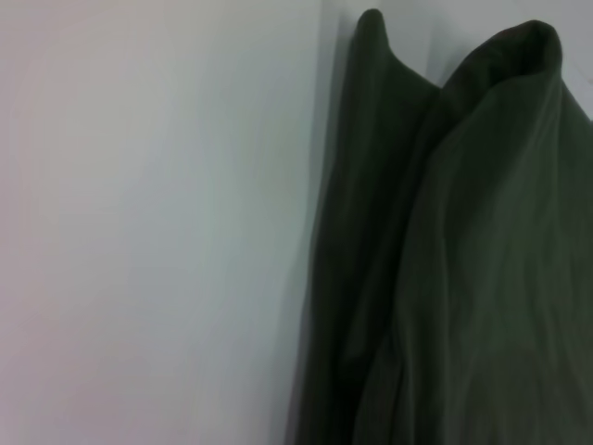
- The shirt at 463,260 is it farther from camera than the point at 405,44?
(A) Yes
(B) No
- (B) No
